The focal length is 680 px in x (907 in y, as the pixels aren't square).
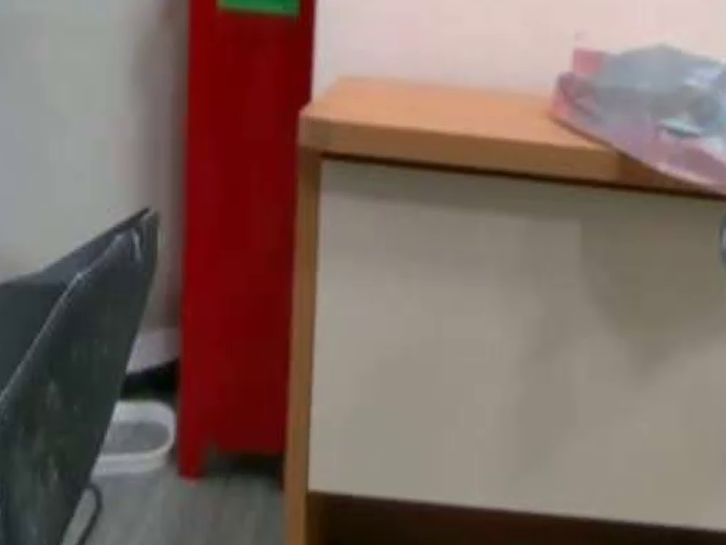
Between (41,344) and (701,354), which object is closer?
(41,344)

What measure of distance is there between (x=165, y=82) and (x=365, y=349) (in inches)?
26.64

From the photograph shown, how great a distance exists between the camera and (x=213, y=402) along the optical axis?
91.5 centimetres

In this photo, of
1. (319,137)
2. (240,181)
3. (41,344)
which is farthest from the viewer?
(240,181)

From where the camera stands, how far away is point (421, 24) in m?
0.67

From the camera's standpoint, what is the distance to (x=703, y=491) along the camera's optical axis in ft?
1.26

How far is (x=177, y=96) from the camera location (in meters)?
0.96

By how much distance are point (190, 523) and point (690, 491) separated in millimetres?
632

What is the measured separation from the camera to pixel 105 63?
0.90m

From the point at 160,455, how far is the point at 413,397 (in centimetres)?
66.9

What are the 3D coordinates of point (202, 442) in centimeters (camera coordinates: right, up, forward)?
(-21.4, -16.9, 92.8)

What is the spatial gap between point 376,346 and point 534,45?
401 mm

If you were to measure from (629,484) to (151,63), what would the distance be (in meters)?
0.76

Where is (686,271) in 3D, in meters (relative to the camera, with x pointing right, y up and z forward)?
(0.169, 0.001, 0.352)

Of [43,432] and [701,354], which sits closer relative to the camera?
[43,432]

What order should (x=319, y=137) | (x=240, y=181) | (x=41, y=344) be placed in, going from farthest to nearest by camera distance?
(x=240, y=181)
(x=319, y=137)
(x=41, y=344)

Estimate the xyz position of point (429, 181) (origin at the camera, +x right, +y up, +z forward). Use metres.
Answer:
(0.034, 0.035, 0.342)

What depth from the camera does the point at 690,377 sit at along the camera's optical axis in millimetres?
367

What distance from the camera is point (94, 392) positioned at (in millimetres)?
100

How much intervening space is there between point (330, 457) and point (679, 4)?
51.6 centimetres

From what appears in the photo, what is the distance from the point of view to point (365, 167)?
342 millimetres

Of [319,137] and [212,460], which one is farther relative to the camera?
[212,460]

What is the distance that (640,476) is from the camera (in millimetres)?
382
